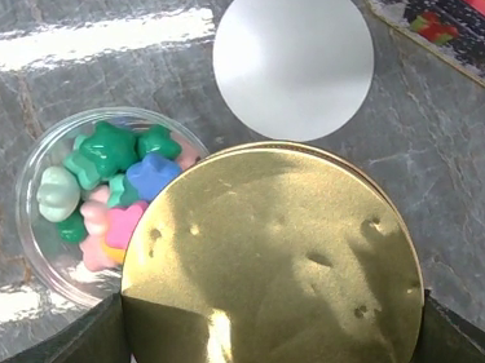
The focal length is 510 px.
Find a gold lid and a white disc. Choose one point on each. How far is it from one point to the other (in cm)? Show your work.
Gold lid: at (273, 292), depth ≈ 13.2 cm
White disc: at (292, 41), depth ≈ 25.2 cm
Gap across the image ≈ 11.4 cm
Depth gap = 25.2 - 13.2 = 12.0 cm
Distance = √(gap across the image² + depth gap²) = √(11.4² + 12.0²) = 16.6 cm
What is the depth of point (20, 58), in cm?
24.0
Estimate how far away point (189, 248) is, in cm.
13.3
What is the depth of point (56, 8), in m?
0.24
